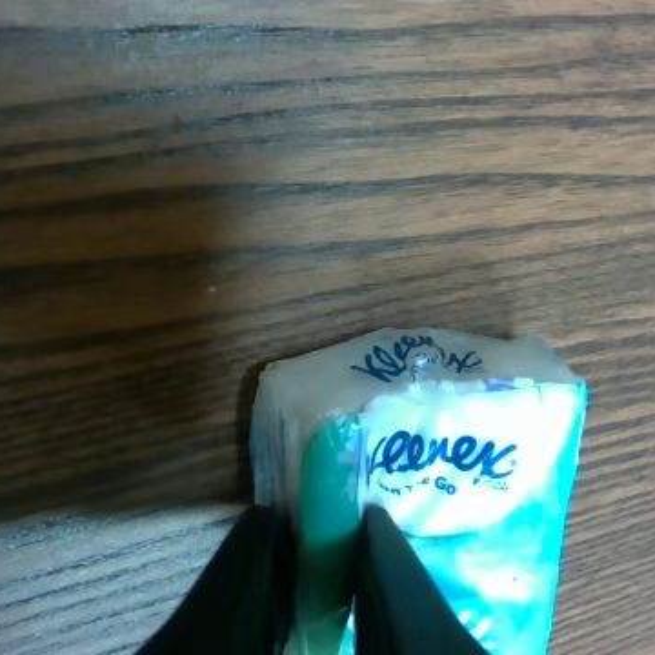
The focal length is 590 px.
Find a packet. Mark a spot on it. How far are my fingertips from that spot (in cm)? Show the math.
Where the fingertips would meet: pixel (305, 537), depth ≈ 9.5 cm
Packet: pixel (421, 421), depth ≈ 8.8 cm
Ahead = object depth - fingertip depth = 8.8 - 9.5 = -0.7 cm
Right of the fingertips ≈ 1.7 cm
Down from the fingertips ≈ -2.0 cm
Distance = √(ahead² + right² + down²) = √((-0.7)² + 1.7² + (-2.0)²) = 2.7 cm
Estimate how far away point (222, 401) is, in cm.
9.7
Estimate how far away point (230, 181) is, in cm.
8.8
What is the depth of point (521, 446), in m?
0.093
